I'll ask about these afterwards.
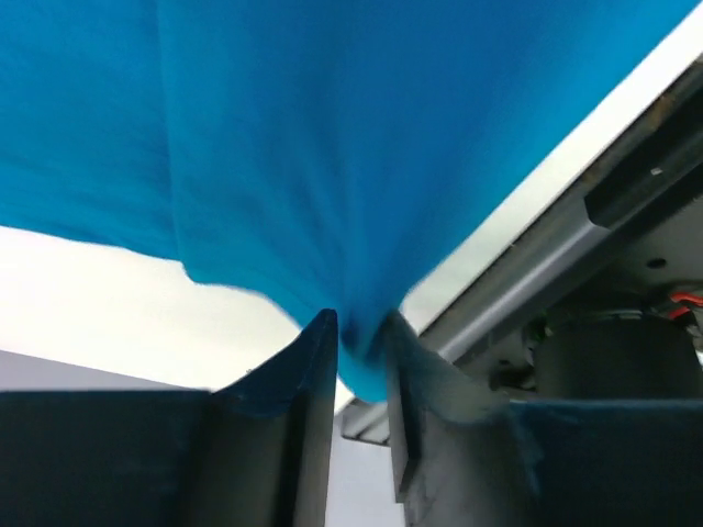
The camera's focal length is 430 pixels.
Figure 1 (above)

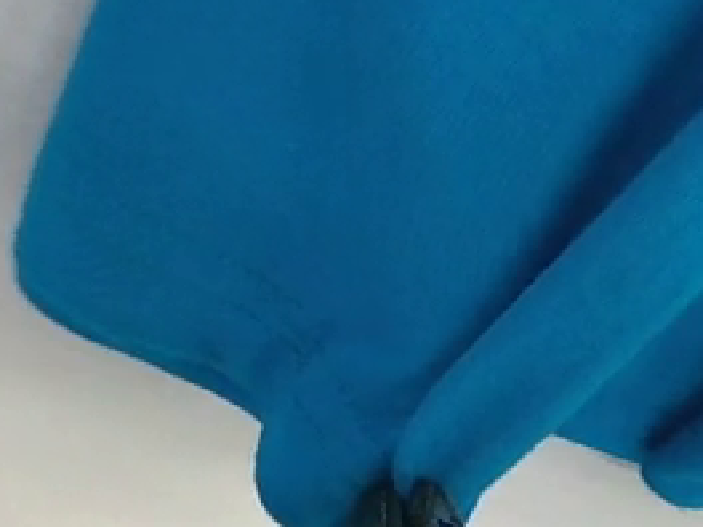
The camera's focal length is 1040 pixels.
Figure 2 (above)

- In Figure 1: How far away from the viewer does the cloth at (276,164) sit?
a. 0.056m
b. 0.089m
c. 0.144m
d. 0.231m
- c.
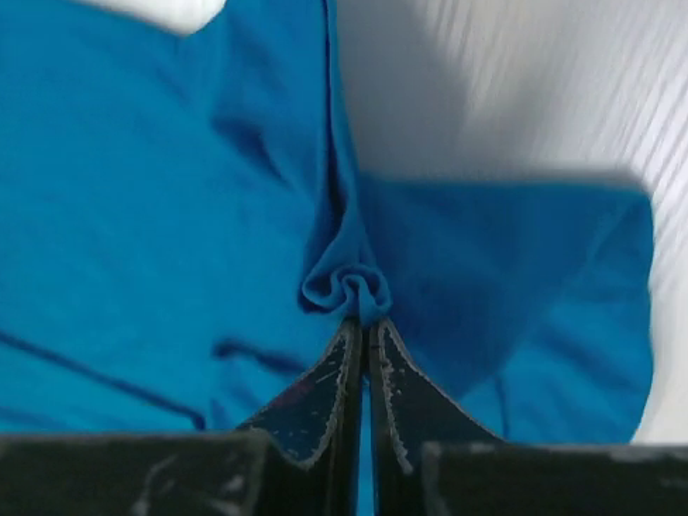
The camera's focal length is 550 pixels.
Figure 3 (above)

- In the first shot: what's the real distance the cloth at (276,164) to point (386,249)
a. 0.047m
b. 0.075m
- a.
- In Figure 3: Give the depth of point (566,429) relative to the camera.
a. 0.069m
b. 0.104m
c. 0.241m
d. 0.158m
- c.
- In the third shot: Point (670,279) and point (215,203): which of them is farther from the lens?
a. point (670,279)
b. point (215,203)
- b.
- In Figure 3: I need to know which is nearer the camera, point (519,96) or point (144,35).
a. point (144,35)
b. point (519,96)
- b.
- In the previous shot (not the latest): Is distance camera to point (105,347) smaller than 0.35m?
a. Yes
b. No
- a.
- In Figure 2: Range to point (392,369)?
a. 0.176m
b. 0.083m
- a.
